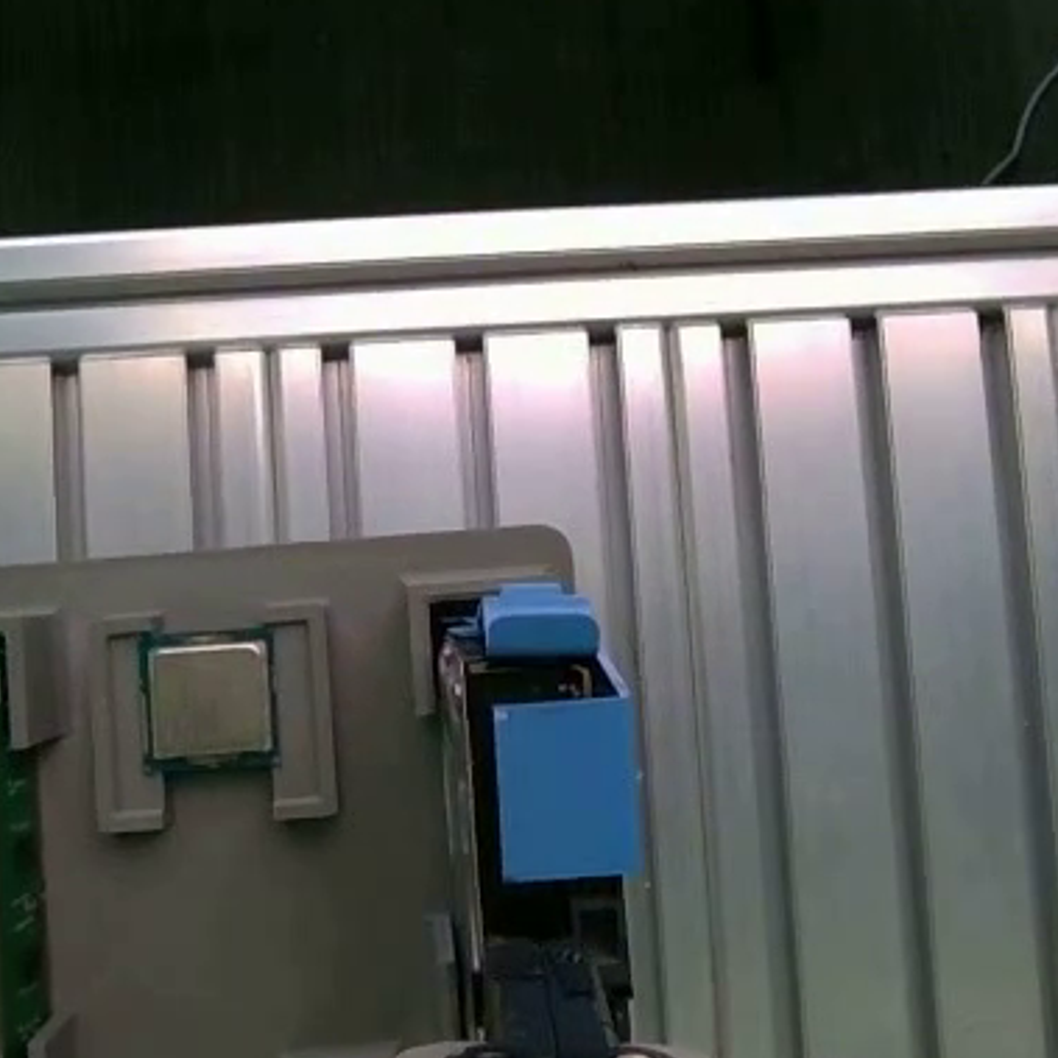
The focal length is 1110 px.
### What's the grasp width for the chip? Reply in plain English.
I'd estimate 3.2 centimetres.

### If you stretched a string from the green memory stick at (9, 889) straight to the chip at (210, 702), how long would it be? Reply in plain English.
My estimate is 6.9 centimetres.

